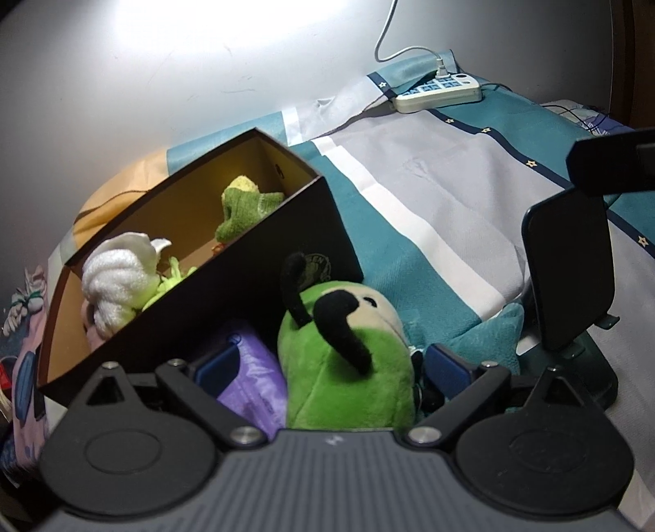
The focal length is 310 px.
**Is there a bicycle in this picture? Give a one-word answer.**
No

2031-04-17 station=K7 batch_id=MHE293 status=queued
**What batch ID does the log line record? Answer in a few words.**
MHE293

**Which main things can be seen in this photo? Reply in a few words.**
Open box, plush toys, bedsheet, power strip, black stand, gripper

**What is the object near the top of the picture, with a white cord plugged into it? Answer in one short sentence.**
It is a white power strip.

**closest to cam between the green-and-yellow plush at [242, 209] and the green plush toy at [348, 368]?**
The green plush toy.

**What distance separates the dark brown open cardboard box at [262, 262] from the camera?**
~0.200 m.

